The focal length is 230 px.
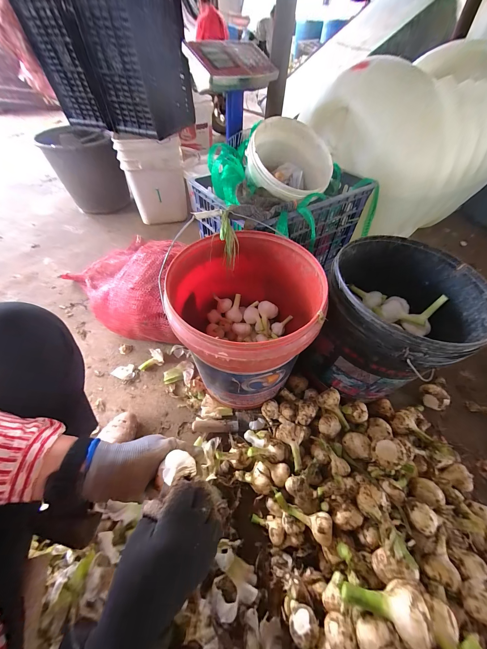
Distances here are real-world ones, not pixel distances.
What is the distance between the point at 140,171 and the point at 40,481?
115.5cm

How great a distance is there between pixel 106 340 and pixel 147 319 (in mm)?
250

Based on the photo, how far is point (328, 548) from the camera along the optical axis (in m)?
0.431

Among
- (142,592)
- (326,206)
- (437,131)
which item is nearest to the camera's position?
(142,592)

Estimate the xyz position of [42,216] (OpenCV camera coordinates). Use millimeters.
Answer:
(-1044, -559, 1217)

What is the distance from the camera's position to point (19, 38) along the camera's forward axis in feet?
3.663

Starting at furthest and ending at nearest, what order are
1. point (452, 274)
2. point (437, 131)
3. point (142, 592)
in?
point (437, 131) → point (452, 274) → point (142, 592)

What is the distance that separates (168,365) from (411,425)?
67.1 centimetres

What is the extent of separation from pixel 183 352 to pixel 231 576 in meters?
0.523

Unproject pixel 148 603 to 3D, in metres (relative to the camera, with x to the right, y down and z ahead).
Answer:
(-0.076, 0.223, 0.187)

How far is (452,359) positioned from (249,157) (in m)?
0.609

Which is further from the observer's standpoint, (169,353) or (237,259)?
(169,353)

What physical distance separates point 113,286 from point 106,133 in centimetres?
71.9

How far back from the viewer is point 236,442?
586 mm

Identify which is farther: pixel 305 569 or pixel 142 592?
pixel 305 569

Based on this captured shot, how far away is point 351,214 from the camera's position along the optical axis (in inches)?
28.95

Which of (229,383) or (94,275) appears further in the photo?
(94,275)

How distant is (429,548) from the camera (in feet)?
1.364

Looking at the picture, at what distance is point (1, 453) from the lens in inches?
9.68

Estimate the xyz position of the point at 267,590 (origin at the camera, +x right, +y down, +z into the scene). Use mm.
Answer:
(46, 506, 446)

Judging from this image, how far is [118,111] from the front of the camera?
0.914m

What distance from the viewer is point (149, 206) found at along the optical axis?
1140mm

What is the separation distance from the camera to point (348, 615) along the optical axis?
357 mm
